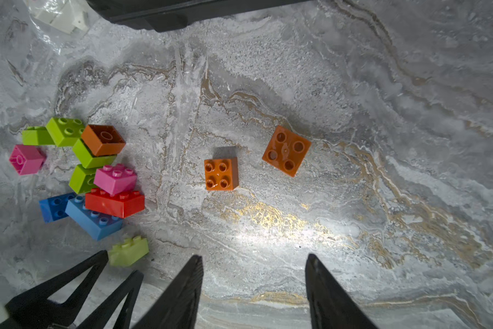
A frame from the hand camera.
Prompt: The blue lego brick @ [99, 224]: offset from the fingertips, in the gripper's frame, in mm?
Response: left by 200 millimetres, down by 85 millimetres, forward by 113 millimetres

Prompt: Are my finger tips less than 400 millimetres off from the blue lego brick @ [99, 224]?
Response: yes

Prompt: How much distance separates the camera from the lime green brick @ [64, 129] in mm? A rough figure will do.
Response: 238 millimetres

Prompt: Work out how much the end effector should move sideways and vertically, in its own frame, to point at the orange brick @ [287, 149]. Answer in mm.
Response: right by 26 millimetres, up by 27 millimetres

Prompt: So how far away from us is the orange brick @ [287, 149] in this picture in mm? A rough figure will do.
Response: 155 millimetres

